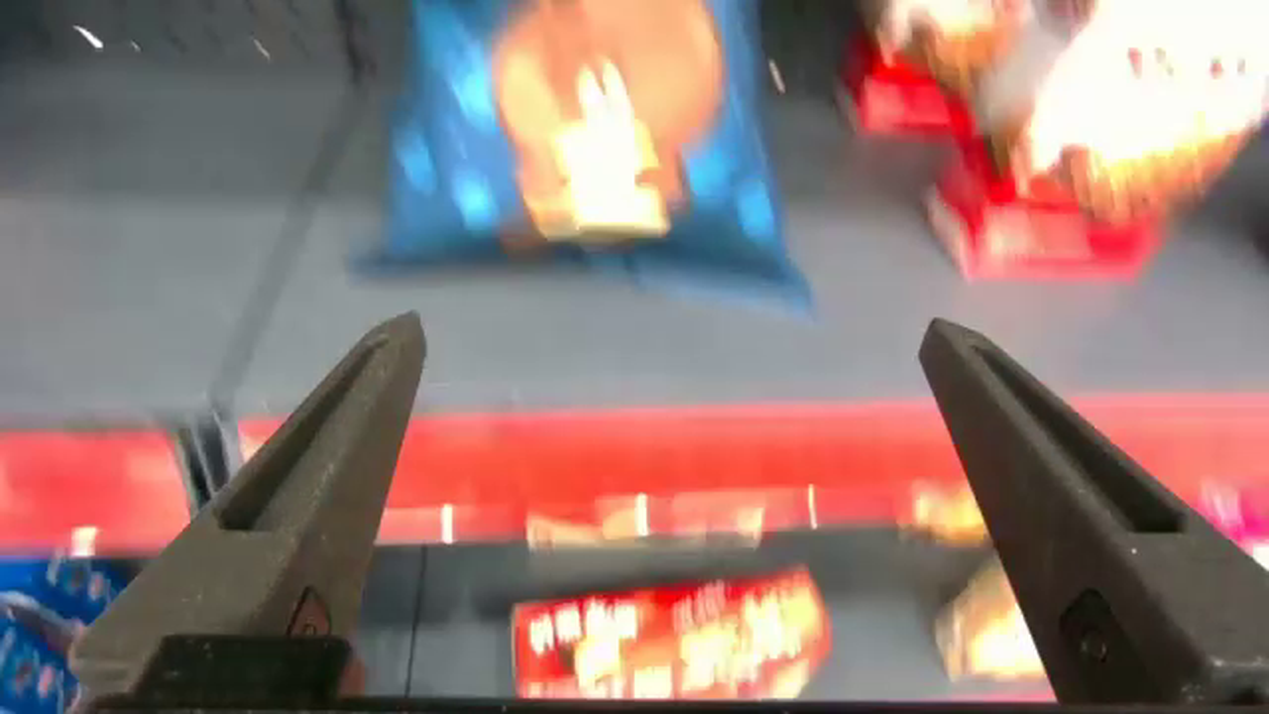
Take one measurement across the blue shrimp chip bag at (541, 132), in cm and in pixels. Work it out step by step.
Real size ~ 15.1 cm
Endpoints: (396, 120), (766, 151)
Size in the image = sqrt((766 - 396)**2 + (151 - 120)**2) = 371 px
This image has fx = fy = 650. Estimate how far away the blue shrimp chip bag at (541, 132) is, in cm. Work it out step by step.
Depth = focal length * real size / size in the image = 650 * 15.1 / 371 = 26.5 cm
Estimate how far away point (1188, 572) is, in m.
0.070
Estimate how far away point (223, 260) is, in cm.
28.8
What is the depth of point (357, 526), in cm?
9.2
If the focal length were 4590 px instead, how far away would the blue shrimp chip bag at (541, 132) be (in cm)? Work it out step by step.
Depth = focal length * real size / size in the image = 4590 * 15.1 / 371 = 186.8 cm
